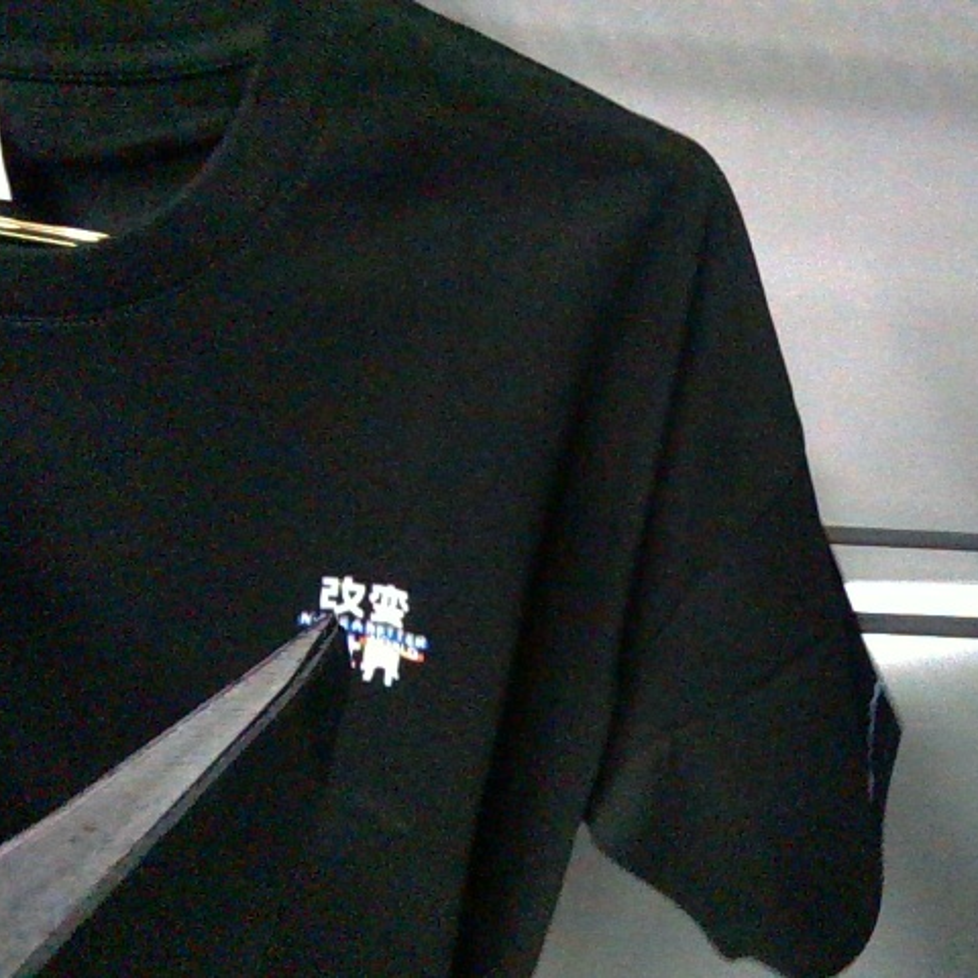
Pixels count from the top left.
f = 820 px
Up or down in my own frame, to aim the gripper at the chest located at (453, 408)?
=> down
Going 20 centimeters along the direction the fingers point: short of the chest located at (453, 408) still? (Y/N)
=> N
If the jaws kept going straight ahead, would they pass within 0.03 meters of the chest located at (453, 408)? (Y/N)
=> N
